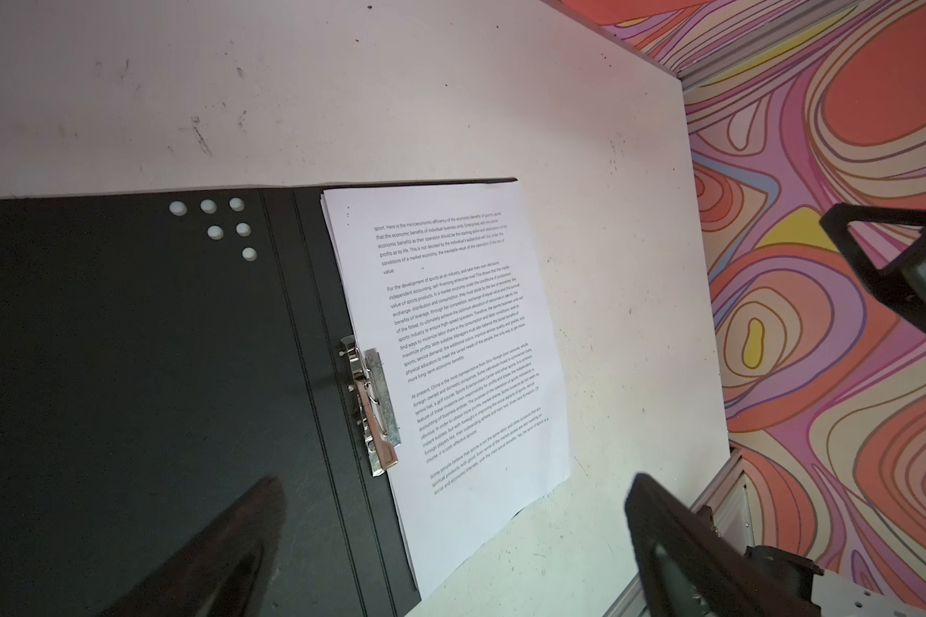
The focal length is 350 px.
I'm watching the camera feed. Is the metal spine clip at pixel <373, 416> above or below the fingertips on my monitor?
above

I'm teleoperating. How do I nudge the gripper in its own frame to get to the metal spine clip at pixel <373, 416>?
5.3 cm left, 9.3 cm down, 12.9 cm forward

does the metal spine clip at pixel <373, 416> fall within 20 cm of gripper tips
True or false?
true

